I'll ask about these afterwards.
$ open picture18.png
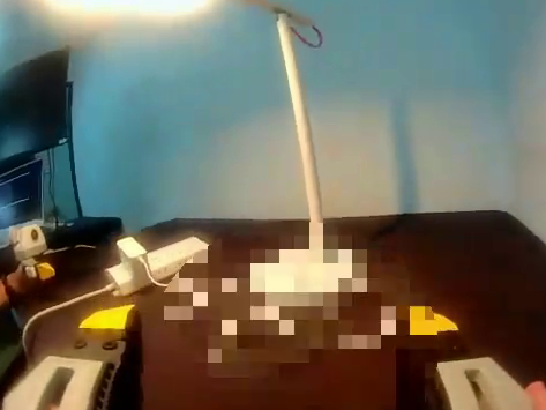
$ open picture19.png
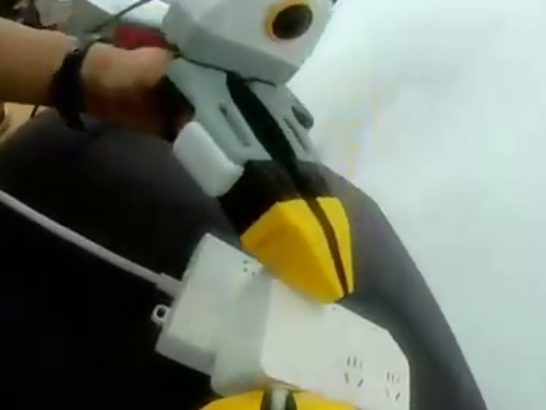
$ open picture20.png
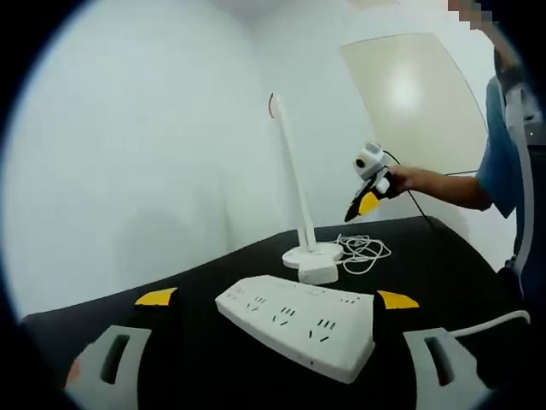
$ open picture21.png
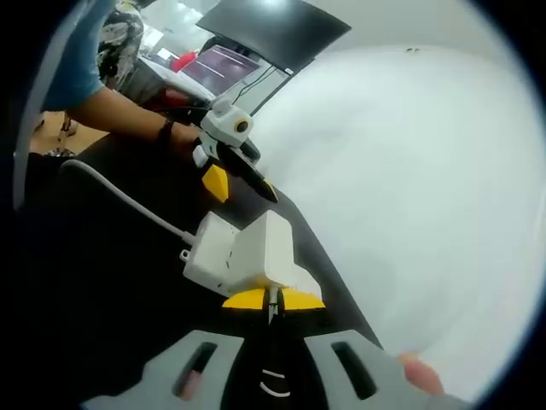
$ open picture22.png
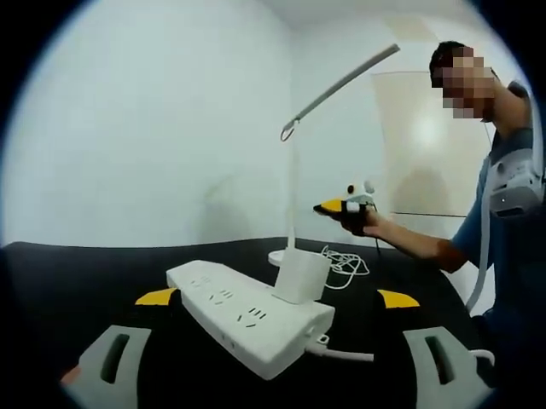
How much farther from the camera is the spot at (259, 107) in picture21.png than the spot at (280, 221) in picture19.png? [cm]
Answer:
217.5
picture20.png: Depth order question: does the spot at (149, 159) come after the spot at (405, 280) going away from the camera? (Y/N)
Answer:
Y
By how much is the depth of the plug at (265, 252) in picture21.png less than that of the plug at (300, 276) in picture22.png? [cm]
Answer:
3.5
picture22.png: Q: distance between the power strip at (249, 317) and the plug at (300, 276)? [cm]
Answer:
6.0
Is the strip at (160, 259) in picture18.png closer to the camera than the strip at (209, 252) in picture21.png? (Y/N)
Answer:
N
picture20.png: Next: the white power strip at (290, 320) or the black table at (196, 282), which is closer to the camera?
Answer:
white power strip
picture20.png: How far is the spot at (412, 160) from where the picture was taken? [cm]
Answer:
55.1
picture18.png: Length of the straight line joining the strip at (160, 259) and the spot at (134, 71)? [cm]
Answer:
116.8
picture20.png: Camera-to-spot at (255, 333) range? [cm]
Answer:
15.0
